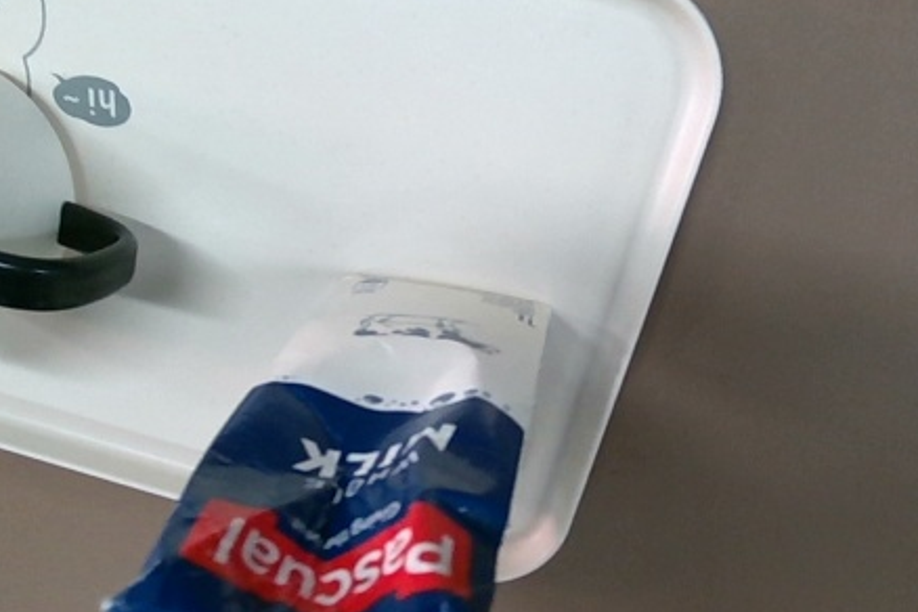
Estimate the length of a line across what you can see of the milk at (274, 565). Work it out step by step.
True size ≈ 5.4 cm
Opposite edges: (155, 545), (489, 603)
Apparent size = √((489 − 155)² + (603 − 545)²) = 339 px
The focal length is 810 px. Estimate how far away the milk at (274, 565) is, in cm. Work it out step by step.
Distance = focal length × true size ÷ apparent size = 810 × 5.4 ÷ 339 = 12.9 cm
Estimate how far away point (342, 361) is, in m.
0.199
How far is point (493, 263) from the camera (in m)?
0.278
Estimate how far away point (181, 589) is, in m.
0.121
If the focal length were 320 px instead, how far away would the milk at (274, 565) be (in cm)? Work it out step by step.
Distance = focal length × true size ÷ apparent size = 320 × 5.4 ÷ 339 = 5.1 cm
